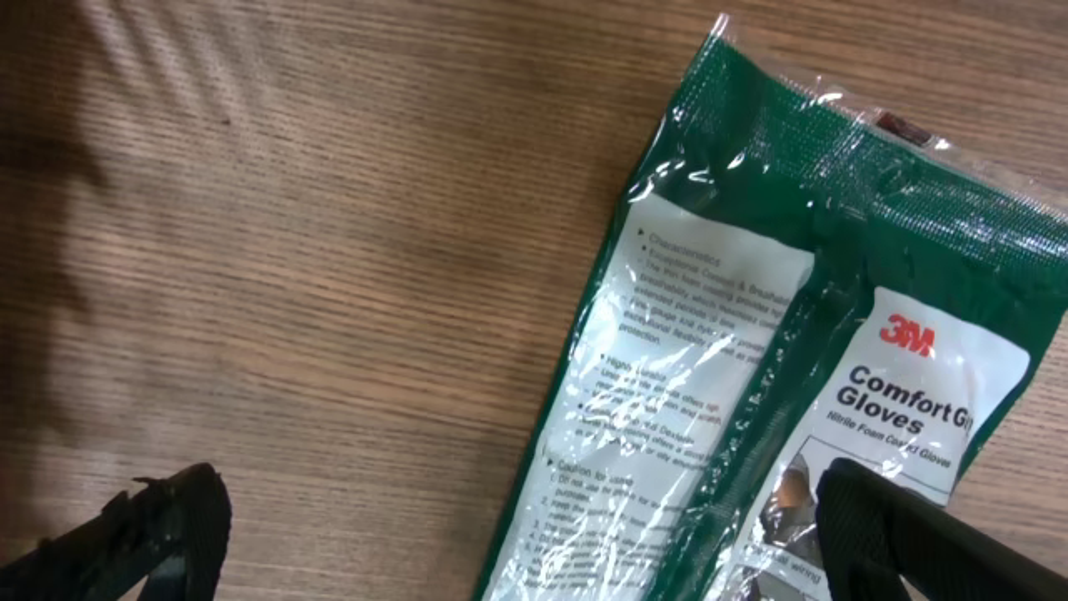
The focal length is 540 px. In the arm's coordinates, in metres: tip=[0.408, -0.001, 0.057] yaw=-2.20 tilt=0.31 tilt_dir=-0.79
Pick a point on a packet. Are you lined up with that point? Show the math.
Packet: at (913, 336)
Where the gripper would land: (521, 380)
Offset right in the image ≈ 0.111 m
Offset up in the image ≈ 0.016 m
Image right, in the arm's axes = (cos(yaw), sin(yaw)) = (cos(-2.20), sin(-2.20)) = (-0.589, -0.808)
Image up, in the arm's axes = (-sin(yaw), cos(yaw)) = (0.808, -0.589)
Move = offset right · image right + offset up · image up = 0.111 · (-0.589, -0.808) + 0.016 · (0.808, -0.589) = (-0.052, -0.099) m
Goal = tip + move = (0.408, -0.001) + (-0.052, -0.099) = (0.356, -0.100) m
Length of the move = √((-0.052)² + (-0.099)²) = 0.112 m
Lined up (within 0.02 m)? 0.112 ≥ 0.02, so no
